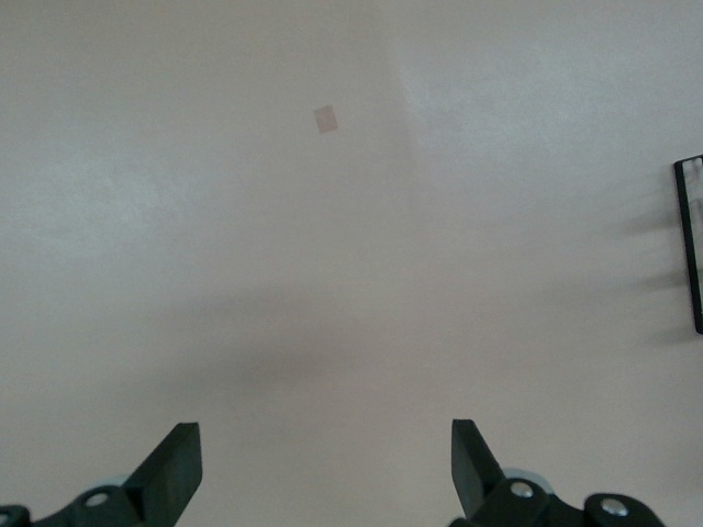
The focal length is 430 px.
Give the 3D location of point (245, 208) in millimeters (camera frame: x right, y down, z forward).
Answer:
(-142, -78, 554)

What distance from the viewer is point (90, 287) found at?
0.58m

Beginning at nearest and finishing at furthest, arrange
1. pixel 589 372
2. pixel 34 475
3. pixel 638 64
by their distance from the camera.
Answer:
pixel 638 64 → pixel 589 372 → pixel 34 475

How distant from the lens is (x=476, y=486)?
0.12 meters

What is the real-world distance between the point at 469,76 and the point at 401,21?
0.10 metres

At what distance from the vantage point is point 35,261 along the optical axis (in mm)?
580

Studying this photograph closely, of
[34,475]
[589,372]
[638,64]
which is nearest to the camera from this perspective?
[638,64]

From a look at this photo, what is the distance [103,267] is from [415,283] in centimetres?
42.3

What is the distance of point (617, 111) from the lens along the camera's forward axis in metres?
0.51

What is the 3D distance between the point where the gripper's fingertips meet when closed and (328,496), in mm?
530

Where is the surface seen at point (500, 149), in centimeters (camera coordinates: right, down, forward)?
(18.1, -14.7, 52.7)

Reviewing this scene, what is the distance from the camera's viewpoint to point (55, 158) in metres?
0.56

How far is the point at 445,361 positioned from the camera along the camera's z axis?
576 millimetres

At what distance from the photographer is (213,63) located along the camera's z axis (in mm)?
526

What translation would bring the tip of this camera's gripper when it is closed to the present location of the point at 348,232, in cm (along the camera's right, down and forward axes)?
(0.2, -10.9, 38.8)

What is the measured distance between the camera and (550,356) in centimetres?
56.8

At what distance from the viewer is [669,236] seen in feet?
1.75

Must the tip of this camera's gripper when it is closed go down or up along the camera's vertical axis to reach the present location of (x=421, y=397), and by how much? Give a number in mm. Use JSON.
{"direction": "down", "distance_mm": 117}

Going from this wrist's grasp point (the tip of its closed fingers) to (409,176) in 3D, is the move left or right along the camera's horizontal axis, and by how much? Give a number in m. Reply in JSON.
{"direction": "right", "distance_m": 0.079}

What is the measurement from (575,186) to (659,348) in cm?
24.7

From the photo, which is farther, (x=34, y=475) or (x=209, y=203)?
(x=34, y=475)

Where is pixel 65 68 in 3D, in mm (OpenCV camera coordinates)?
(-367, -253, 535)

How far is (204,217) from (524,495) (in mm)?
530

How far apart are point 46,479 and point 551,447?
0.74m

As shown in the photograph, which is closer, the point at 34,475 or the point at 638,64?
the point at 638,64

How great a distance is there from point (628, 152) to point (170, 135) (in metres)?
0.57
